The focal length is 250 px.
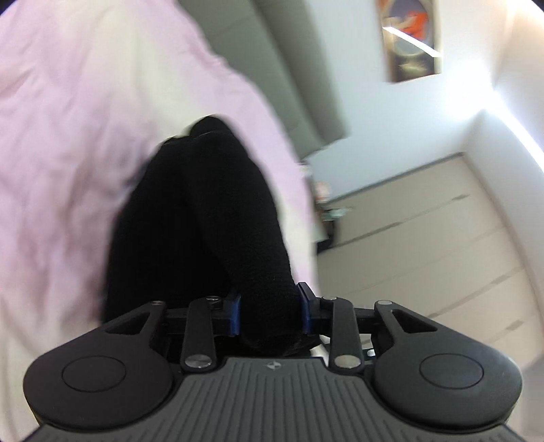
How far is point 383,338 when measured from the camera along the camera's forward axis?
0.073 m

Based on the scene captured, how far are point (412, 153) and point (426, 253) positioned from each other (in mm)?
816

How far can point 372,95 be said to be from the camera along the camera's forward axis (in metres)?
1.339

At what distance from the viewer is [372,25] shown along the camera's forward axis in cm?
94.4

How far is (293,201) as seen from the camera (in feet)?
3.159

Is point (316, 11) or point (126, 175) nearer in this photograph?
point (126, 175)

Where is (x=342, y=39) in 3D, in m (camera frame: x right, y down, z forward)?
(0.365, -0.979, 1.026)

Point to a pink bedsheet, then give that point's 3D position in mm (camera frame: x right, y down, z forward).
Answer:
(68, 135), at (-199, -87, 173)

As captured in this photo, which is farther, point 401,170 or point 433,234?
point 401,170

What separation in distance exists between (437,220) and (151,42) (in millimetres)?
2037

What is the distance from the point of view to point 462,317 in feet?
4.166

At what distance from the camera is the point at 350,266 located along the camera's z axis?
185.6 centimetres

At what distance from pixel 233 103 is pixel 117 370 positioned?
0.792 meters

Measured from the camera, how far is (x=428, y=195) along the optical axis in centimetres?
178.5

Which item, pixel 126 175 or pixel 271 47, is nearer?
pixel 126 175

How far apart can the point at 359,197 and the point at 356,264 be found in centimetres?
59.8

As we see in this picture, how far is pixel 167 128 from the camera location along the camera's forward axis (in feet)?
1.151

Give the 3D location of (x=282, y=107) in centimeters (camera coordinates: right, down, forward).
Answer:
(4.6, -55.8, 111.0)
